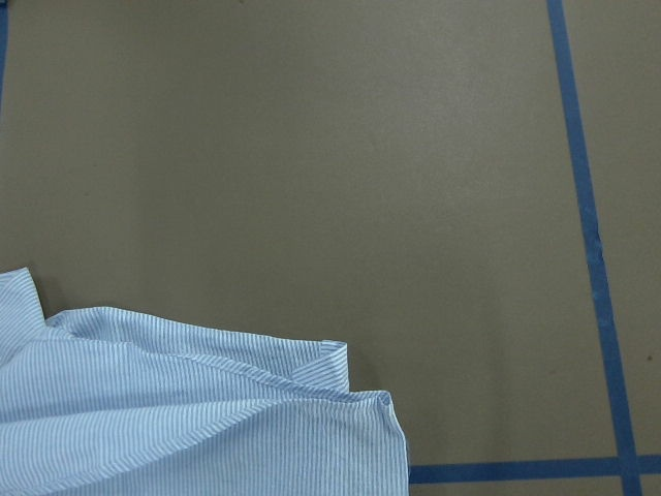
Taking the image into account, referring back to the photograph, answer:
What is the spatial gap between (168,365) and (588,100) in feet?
1.02

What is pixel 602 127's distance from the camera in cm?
30.0

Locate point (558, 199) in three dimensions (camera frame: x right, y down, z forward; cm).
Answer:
(13.9, -2.9, 29.4)

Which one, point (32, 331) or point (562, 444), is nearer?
point (562, 444)

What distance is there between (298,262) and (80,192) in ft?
0.52

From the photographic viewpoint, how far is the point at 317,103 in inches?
12.68

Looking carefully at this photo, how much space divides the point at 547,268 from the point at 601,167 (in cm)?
7.3

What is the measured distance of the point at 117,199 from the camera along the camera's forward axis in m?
0.32

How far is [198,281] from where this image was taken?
30.5 centimetres

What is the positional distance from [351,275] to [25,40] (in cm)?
30.2

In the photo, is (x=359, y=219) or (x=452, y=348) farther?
(x=359, y=219)

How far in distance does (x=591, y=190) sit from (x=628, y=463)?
0.16 m

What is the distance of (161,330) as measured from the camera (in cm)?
29.7

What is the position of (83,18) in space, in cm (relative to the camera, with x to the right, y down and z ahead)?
(-18.5, -17.0, 35.4)

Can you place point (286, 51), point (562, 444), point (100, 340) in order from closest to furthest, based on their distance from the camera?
point (562, 444)
point (100, 340)
point (286, 51)

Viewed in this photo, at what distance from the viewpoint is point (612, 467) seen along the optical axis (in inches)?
10.30

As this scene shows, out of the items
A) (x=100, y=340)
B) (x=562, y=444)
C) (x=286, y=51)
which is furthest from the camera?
(x=286, y=51)

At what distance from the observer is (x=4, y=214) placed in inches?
12.87

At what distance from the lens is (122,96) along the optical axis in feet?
1.11

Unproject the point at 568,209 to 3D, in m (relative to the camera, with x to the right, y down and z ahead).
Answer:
(0.145, -0.023, 0.292)

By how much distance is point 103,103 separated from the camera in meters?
0.34

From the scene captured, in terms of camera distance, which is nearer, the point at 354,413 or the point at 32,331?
the point at 354,413

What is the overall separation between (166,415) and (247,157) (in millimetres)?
169
